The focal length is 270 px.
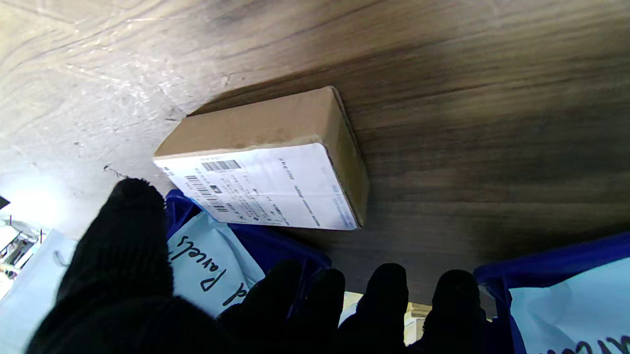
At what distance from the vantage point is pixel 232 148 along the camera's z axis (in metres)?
0.14

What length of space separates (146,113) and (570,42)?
26.4 centimetres

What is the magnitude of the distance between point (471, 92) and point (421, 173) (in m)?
0.06

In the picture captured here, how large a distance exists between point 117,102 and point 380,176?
0.725 ft

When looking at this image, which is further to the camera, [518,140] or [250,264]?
[250,264]

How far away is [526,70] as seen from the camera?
0.12m

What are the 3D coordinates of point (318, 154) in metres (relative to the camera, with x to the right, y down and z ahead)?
(0.007, -0.013, 0.128)

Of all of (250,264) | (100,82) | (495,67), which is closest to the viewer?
(495,67)

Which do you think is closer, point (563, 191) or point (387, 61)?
point (387, 61)

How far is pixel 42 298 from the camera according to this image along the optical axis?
2.212 feet

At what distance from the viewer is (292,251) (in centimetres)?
27.3

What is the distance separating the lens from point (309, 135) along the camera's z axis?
0.410 feet

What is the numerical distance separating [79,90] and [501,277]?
0.37 meters

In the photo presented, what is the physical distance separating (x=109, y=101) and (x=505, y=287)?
0.34 metres

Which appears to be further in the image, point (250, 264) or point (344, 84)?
point (250, 264)

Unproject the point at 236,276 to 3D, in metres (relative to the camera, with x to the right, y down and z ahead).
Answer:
(-0.062, 0.089, 0.252)

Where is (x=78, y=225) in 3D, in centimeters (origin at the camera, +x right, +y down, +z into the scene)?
(-48.7, 9.7, 58.0)

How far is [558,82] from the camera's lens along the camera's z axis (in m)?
0.12

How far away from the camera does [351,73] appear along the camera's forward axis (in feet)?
0.47

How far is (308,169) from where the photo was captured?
137 mm

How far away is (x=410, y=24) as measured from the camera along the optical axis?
119 millimetres

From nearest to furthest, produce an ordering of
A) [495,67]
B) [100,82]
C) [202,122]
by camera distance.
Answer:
[495,67], [202,122], [100,82]

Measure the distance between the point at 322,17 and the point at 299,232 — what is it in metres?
0.21
